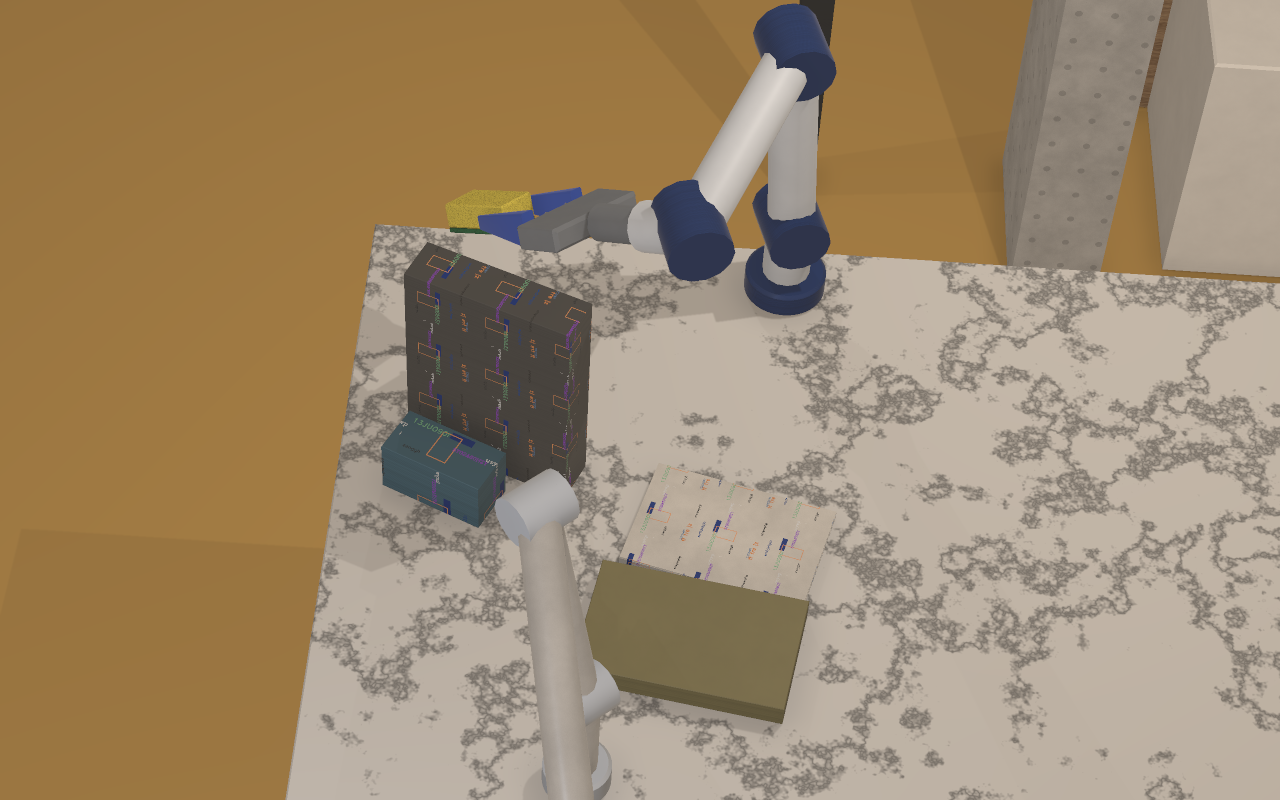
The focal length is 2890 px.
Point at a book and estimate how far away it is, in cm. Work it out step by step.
Position in the image: (727, 534)
Edges: (638, 512), (819, 562)
Span in the image = sqrt((819 - 638)**2 + (562 - 512)**2) = 188 px
Real span ~ 21.7 cm
Depth = focal length * real span / span in the image = 2890 * 21.7 / 188 = 333.6 cm
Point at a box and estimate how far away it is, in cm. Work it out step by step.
Position in the image: (443, 468)
Edges: (427, 504), (459, 432)
Span in the image = sqrt((459 - 427)**2 + (504 - 432)**2) = 79 px
Real span ~ 9.3 cm
Depth = focal length * real span / span in the image = 2890 * 9.3 / 79 = 340.2 cm
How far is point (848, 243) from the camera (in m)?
4.558
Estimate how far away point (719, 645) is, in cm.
318.5
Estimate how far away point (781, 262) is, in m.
3.481
